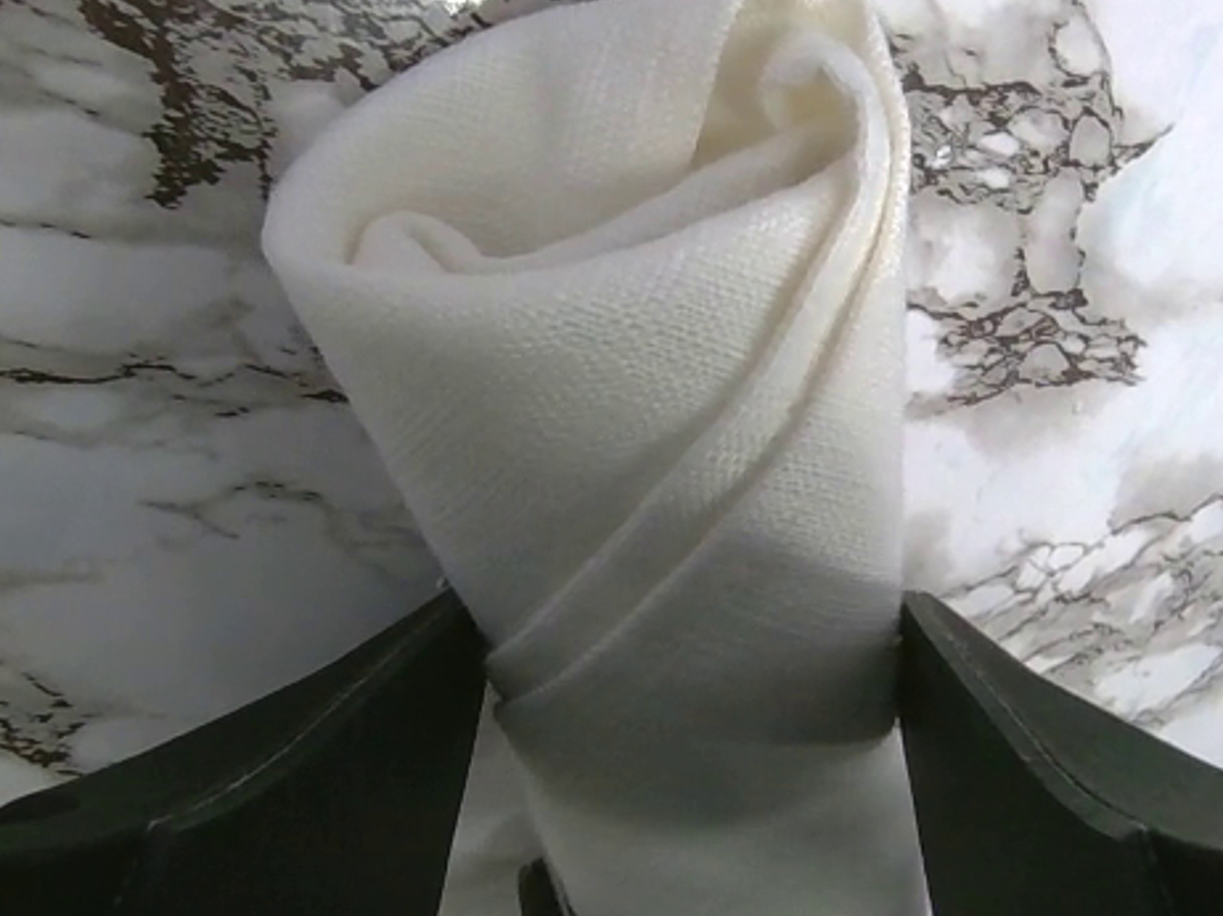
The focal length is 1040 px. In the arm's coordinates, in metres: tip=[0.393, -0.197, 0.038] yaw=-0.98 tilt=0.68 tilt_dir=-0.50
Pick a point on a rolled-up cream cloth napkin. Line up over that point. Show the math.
Rolled-up cream cloth napkin: pixel (718, 128)
Going straight down, the gripper lands at: (685, 614)
Offset right in the picture: about 0.009 m
Offset up in the picture: about 0.066 m
Picture right, in the arm's axes = (cos(yaw), sin(yaw)) = (cos(-0.98), sin(-0.98)) = (0.557, -0.830)
Picture up, in the arm's axes = (-sin(yaw), cos(yaw)) = (0.830, 0.557)
Move = offset right * picture right + offset up * picture up = 0.009 * (0.557, -0.830) + 0.066 * (0.830, 0.557) = (0.060, 0.029) m
Target = tip + move = (0.393, -0.197) + (0.060, 0.029) = (0.453, -0.168) m
Length of the move = sqrt(0.060^2 + 0.029^2) = 0.067 m
Lined up to begin with (within 0.02 m)? 0.067 >= 0.02, so no
